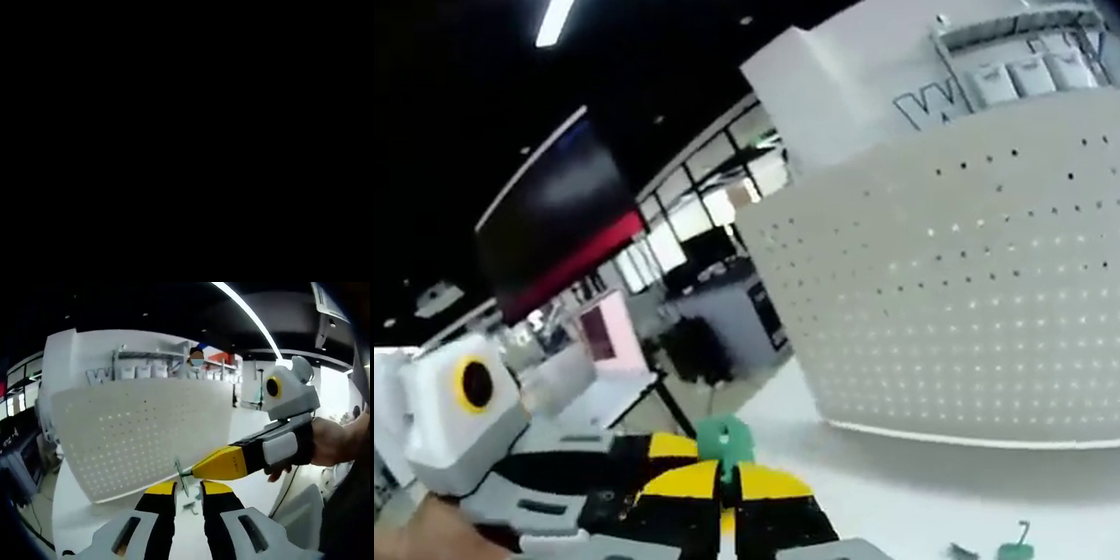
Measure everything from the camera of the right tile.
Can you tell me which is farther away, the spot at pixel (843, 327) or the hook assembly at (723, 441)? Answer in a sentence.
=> My answer is the spot at pixel (843, 327).
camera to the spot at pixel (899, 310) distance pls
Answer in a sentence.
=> I'd estimate 1.0 ft.
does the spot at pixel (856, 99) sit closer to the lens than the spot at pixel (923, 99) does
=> no
